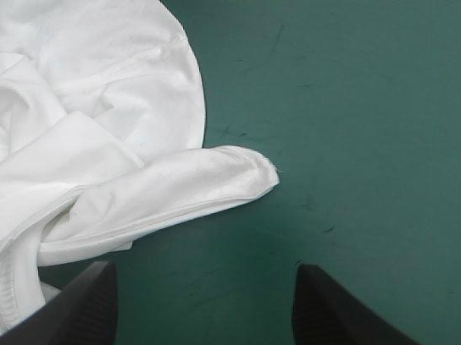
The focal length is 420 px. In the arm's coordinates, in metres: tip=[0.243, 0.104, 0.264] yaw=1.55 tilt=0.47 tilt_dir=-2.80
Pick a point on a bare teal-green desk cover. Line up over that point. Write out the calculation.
Bare teal-green desk cover: pixel (351, 90)
Where the gripper would land: (246, 246)
Error right in the picture ≈ 0.073 m
Error up in the picture ≈ 0.114 m
Picture right, in the arm's axes = (cos(yaw), sin(yaw)) = (cos(1.55), sin(1.55)) = (0.021, 1.000)
Picture up, in the arm's axes = (-sin(yaw), cos(yaw)) = (-1.000, 0.021)
Move = error right × picture right + error up × picture up = 0.073 × (0.021, 1.000) + 0.114 × (-1.000, 0.021) = (-0.112, 0.075) m
Goal = tip + move = (0.243, 0.104) + (-0.112, 0.075) = (0.131, 0.179) m
Distance to move = √((-0.112)² + 0.075²) = 0.135 m
Lined up before moving (within 0.02 m)? 0.135 ≥ 0.02, so no
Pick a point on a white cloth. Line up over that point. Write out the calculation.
White cloth: pixel (69, 154)
Where the gripper would land: (246, 246)
Error right in the picture ≈ -0.134 m
Error up in the picture ≈ 0.066 m
Picture right, in the arm's axes = (cos(yaw), sin(yaw)) = (cos(1.55), sin(1.55)) = (0.021, 1.000)
Picture up, in the arm's axes = (-sin(yaw), cos(yaw)) = (-1.000, 0.021)
Move = error right × picture right + error up × picture up = -0.134 × (0.021, 1.000) + 0.066 × (-1.000, 0.021) = (-0.069, -0.133) m
Goal = tip + move = (0.243, 0.104) + (-0.069, -0.133) = (0.174, -0.029) m
Distance to move = √((-0.069)² + (-0.133)²) = 0.150 m
Lined up before moving (within 0.02 m)? 0.150 ≥ 0.02, so no
